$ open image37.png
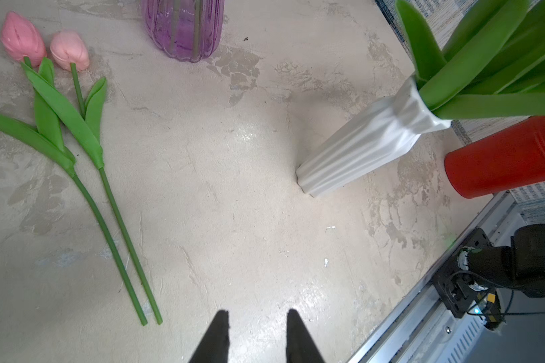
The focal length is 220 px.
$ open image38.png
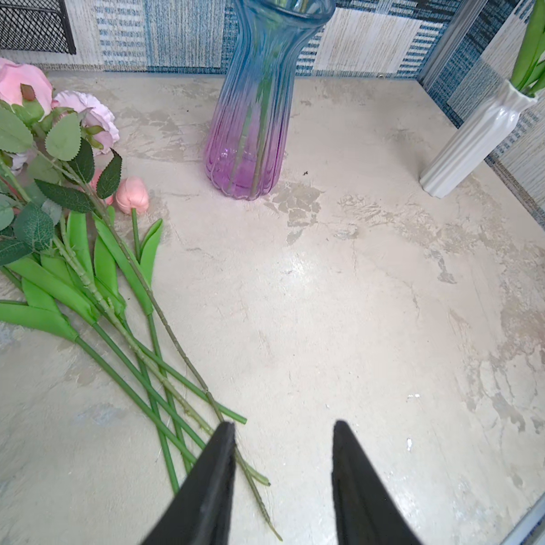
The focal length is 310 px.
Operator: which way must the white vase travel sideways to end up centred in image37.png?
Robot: Left.
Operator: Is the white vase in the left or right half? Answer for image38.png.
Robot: Right.
